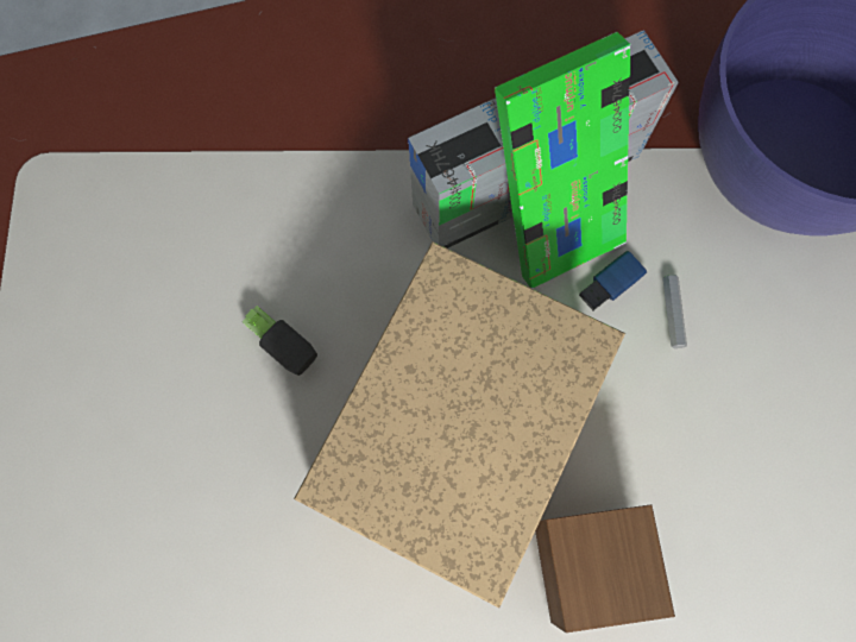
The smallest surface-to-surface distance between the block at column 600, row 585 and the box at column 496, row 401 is 0.5 centimeters.
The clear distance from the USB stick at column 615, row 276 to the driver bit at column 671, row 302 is 0.9 centimeters.
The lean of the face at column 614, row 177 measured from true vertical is 23°.
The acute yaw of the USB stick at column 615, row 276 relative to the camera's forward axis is 53°.
